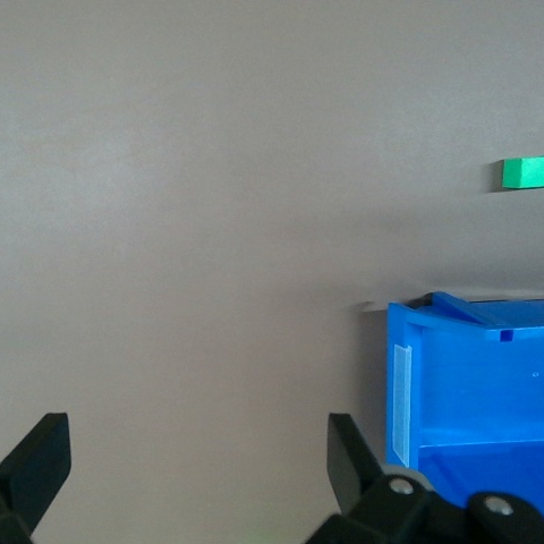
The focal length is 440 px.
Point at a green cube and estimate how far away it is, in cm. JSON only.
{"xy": [526, 172], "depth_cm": 51.5}
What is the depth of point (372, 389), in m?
0.601
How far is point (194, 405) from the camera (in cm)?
61.2
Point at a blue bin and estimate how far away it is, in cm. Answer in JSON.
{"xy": [486, 376], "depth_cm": 59.3}
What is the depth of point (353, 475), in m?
0.119
